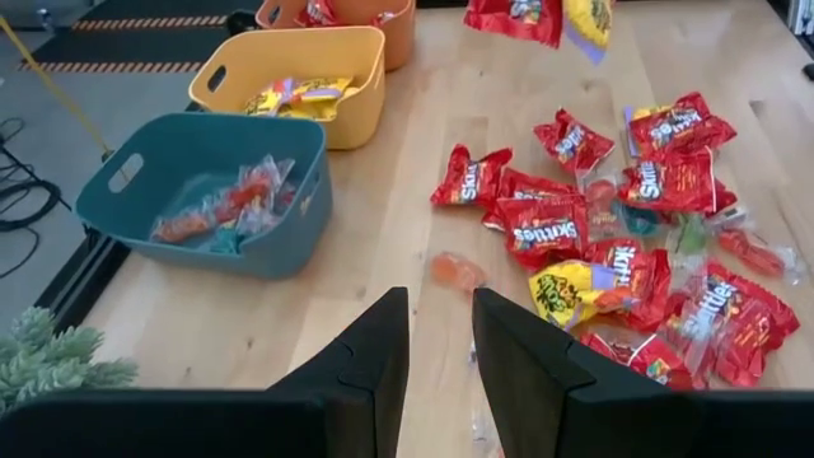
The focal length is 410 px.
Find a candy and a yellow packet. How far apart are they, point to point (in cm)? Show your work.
Candy: pixel (578, 146), depth: about 40.2 cm
Yellow packet: pixel (578, 290), depth: about 29.9 cm
Difference in the image plane: about 13.3 cm
Depth difference = 40.2 - 29.9 = 10.3 cm
Distance = sqrt(difference in the image plane^2 + depth difference^2) = sqrt(13.3^2 + 10.3^2) = 16.8 cm
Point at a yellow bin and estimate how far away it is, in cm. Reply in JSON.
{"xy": [261, 56], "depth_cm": 51.6}
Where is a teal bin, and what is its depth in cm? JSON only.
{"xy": [193, 148], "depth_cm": 43.5}
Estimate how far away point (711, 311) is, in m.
0.299
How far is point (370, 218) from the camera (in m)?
0.407
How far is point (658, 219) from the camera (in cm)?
35.0
